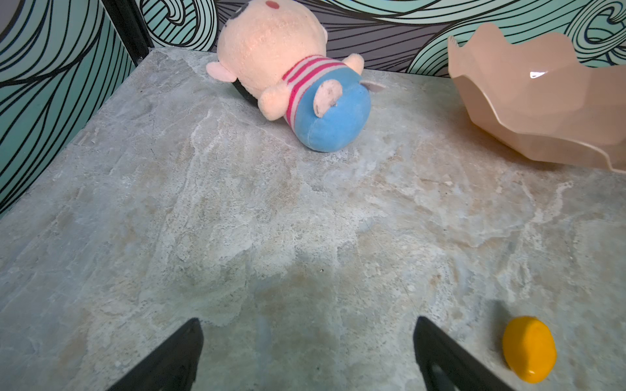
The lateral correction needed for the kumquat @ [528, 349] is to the right.
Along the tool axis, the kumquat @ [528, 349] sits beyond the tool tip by 0.7 in.
